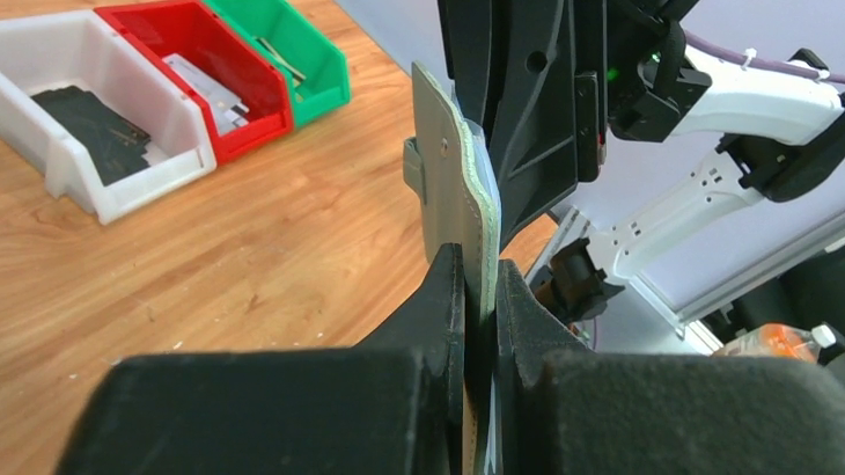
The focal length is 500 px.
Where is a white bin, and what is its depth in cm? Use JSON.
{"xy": [54, 51], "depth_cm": 46.4}
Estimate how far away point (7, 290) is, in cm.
37.3
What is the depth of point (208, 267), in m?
0.475
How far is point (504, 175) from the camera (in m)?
0.188
